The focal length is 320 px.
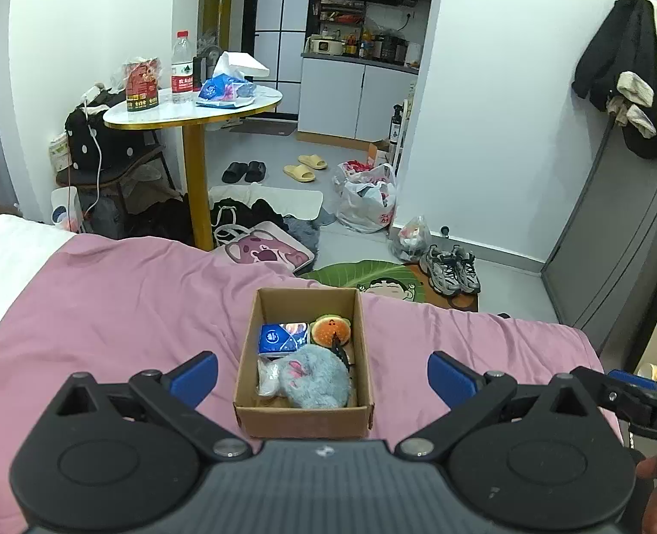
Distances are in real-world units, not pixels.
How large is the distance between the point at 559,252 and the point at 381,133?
1.609m

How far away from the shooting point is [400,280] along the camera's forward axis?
132.9 cm

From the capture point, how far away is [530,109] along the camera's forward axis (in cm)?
102.5

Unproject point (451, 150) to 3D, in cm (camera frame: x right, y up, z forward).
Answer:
(52.7, 50.3, 124.3)

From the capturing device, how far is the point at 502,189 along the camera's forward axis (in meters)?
1.295

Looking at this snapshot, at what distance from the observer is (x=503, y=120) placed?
1094mm

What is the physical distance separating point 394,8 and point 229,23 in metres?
1.500

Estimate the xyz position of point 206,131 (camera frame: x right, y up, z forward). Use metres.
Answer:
(-1.106, 1.249, 2.600)

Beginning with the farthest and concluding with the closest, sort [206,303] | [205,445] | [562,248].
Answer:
[562,248] > [206,303] > [205,445]

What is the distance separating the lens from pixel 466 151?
122.9 cm

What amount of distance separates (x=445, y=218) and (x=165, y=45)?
1.564 metres

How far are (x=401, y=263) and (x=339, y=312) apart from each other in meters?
0.993

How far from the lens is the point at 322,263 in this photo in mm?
1361

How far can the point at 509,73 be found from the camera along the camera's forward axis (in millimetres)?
959

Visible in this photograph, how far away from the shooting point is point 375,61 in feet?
6.639

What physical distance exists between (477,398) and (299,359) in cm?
32.7

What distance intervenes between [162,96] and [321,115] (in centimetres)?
174.7

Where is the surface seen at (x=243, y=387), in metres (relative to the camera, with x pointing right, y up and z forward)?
(-0.099, -0.140, 0.346)

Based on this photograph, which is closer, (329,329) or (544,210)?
(329,329)

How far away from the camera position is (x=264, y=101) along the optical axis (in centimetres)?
77.8

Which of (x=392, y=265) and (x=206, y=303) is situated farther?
(x=392, y=265)

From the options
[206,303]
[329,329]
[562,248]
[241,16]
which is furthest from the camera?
[241,16]

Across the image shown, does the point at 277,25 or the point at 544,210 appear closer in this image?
the point at 544,210
